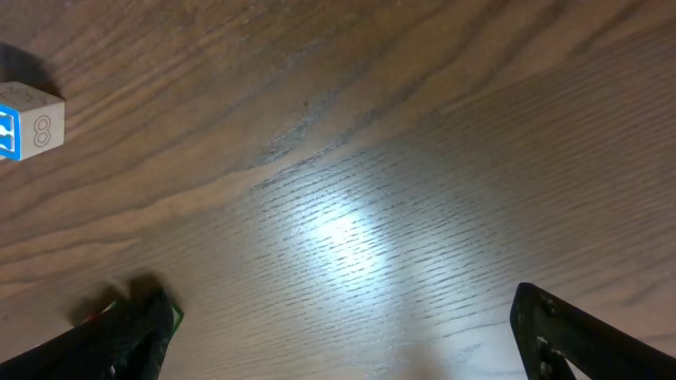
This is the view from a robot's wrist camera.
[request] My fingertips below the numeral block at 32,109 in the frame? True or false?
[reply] True
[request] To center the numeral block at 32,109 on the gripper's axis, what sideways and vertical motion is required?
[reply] Left 16.1 cm, up 3.5 cm
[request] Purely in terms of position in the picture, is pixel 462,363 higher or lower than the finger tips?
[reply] Lower
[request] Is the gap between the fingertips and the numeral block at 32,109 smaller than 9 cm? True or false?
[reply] False
